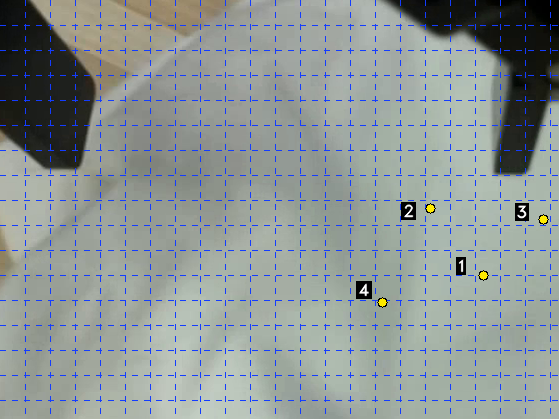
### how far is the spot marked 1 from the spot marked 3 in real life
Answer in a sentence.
The estimated distance from the spot marked 1 to the spot marked 3 is 1.5 inches.

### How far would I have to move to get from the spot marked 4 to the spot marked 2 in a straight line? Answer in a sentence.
A straight line from the spot marked 4 to the spot marked 2 would be 1.7 inches long.

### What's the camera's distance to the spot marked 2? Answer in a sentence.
The spot marked 2 has a depth from the camera of 11.1 inches.

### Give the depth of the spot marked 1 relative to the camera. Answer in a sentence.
From where the picture was taken, the spot marked 1 is about 10.9 inches away.

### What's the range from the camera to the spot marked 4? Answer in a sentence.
The spot marked 4 has a depth from the camera of 10.4 inches.

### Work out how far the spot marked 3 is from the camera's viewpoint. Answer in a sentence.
The range from the camera to the spot marked 3 is 11.4 inches.

